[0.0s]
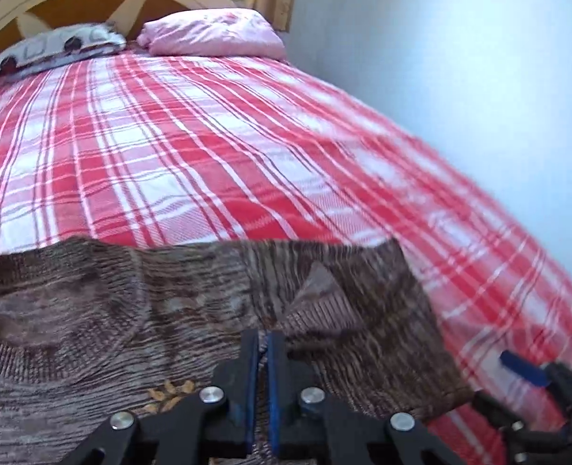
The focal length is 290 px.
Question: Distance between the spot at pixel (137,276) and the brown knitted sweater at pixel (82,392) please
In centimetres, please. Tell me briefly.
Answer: Roughly 9.7 cm.

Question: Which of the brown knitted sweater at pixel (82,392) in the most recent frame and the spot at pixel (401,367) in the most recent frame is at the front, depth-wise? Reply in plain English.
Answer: The brown knitted sweater at pixel (82,392) in the most recent frame, it seems.

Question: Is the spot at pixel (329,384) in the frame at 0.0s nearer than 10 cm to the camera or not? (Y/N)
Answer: N.

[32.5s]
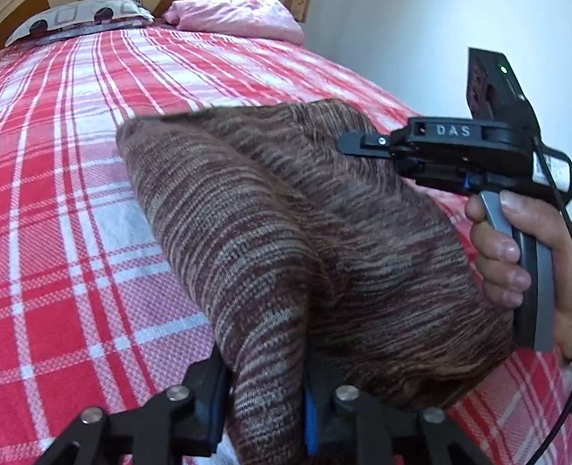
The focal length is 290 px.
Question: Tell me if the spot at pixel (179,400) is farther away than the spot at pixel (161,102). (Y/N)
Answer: N.

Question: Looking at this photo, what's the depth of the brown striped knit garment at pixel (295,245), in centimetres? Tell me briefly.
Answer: About 10.2 cm from the camera.

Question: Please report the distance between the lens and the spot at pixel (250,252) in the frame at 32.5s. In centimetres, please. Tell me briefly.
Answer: Looks like 9.7 cm.

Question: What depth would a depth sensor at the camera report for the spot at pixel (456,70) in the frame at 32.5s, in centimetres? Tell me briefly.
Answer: About 116.8 cm from the camera.

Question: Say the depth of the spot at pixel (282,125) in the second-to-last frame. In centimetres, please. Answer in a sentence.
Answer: I'd say 49.9 cm.

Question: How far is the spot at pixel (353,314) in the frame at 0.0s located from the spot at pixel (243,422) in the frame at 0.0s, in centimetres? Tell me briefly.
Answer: ~15.5 cm

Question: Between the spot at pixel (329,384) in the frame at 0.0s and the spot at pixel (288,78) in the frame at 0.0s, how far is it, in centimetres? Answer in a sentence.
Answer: My estimate is 86.1 cm.

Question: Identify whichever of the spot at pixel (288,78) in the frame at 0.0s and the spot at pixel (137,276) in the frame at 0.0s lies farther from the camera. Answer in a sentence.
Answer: The spot at pixel (288,78) in the frame at 0.0s is deeper.

